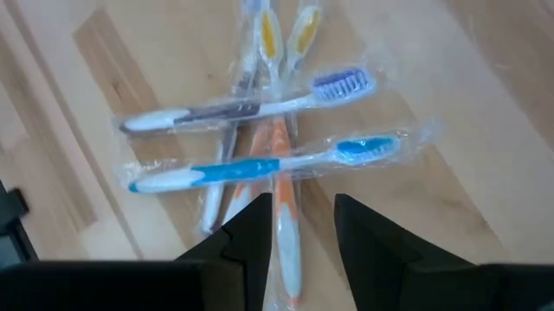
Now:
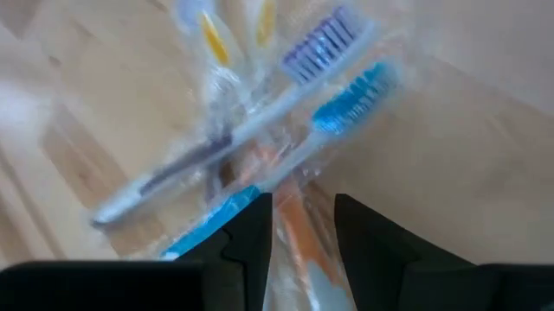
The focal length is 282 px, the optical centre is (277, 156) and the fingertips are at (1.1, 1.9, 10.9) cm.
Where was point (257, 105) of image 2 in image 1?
[282, 94]
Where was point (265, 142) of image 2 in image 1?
[279, 122]
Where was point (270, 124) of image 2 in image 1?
[288, 113]
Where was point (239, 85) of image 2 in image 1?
[273, 72]
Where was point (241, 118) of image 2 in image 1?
[267, 98]
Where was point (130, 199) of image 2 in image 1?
[164, 123]
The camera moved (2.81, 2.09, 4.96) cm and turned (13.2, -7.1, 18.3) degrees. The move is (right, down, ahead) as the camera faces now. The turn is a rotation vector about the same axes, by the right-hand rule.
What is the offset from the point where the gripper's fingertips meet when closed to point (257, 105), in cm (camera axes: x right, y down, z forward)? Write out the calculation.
Match in image 1: (282, 94)
Lens distortion: small
With the camera's turn undone = (282, 94) rotated by (-13.2, 7.1, -18.3) degrees = (307, 155)
Parallax in x = 307 - 257 = 50 px
Pixels from centre = 307 - 277 = 30 px
Depth = (focal length * move right - pixels from centre * move ahead) / parallax = (282 * 2.81 - 30 * 4.96) / 50 = (792.42 - 148.8) / 50 = 643.62 / 50 = 12.9 cm
Right of the camera = (x - centre x) * depth / focal length = (257 - 277) * 12.9 / 282 = -0.9 cm
Down from the camera = (y - centre y) * depth / focal length = (105 - 156) * 12.9 / 282 = -2.3 cm
Offset = (right, down, depth) - fingertips = (-0.9, -2.3, 12.9) - (1.1, 1.9, 10.9) = (-2.0, -4.2, 2.0) cm
Between the fingers? no
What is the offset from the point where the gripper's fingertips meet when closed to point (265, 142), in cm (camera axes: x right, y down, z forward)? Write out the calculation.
Match in image 1: (279, 122)
Lens distortion: small
With the camera's turn undone = (279, 122) rotated by (-13.2, 7.1, -18.3) degrees = (313, 182)
Parallax in x = 313 - 265 = 48 px
Pixels from centre = 313 - 277 = 36 px
Depth = (focal length * move right - pixels from centre * move ahead) / parallax = (282 * 2.81 - 36 * 4.96) / 48 = (792.42 - 178.56) / 48 = 613.86 / 48 = 12.8 cm
Right of the camera = (x - centre x) * depth / focal length = (265 - 277) * 12.8 / 282 = -0.5 cm
Down from the camera = (y - centre y) * depth / focal length = (142 - 156) * 12.8 / 282 = -0.6 cm
Offset = (right, down, depth) - fingertips = (-0.5, -0.6, 12.8) - (1.1, 1.9, 10.9) = (-1.6, -2.5, 1.9) cm
Between the fingers? no
